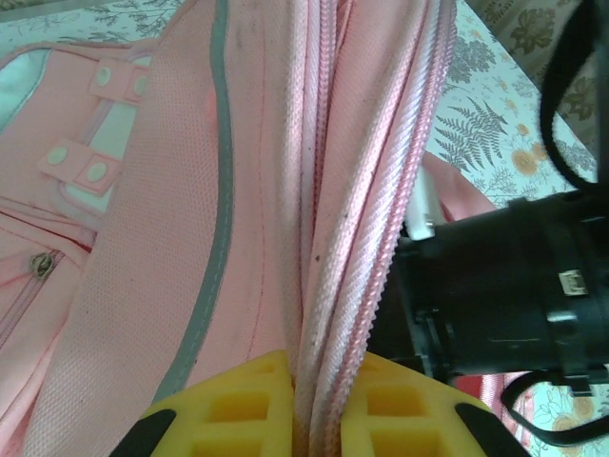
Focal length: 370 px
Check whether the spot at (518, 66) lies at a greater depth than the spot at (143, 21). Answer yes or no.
Yes

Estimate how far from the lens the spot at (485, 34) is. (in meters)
Estimated at 0.582 metres.

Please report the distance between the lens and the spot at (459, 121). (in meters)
I'd estimate 0.495 metres.

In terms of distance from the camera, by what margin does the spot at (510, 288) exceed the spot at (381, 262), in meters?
0.056 metres more distance.

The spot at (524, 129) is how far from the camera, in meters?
Roughly 0.529 metres.

